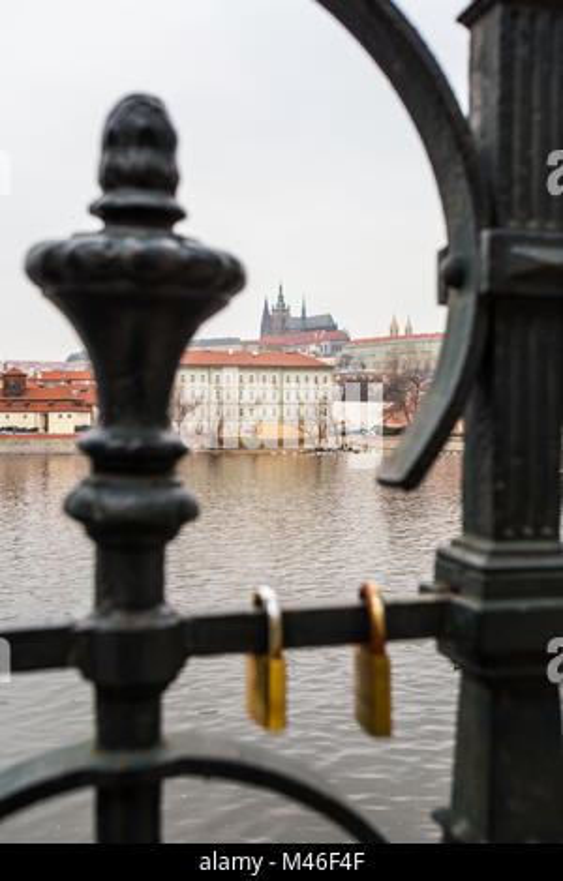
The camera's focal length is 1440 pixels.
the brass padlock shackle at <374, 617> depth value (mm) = 742
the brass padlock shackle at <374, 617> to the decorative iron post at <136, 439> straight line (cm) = 15
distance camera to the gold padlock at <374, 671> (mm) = 742
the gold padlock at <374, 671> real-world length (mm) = 78
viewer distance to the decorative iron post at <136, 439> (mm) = 737
